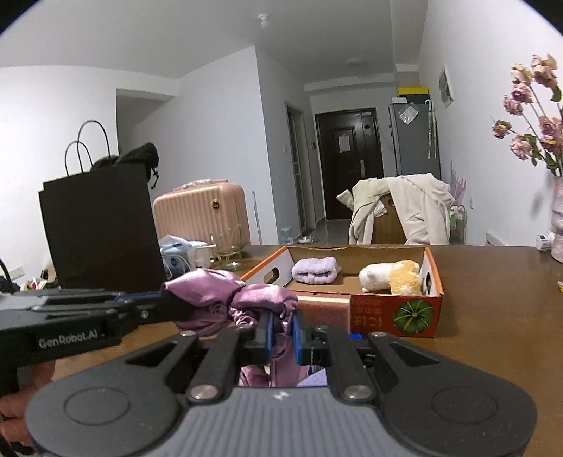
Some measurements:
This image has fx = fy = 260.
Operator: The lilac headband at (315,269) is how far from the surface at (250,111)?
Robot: 9.3 ft
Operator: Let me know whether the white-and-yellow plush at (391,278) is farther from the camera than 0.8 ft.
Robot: yes
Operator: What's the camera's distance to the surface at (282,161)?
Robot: 10.7 ft
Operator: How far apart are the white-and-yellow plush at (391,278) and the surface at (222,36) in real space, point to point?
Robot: 10.2 ft
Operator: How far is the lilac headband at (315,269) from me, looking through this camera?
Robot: 1.8 ft
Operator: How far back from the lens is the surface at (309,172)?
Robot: 14.3 ft
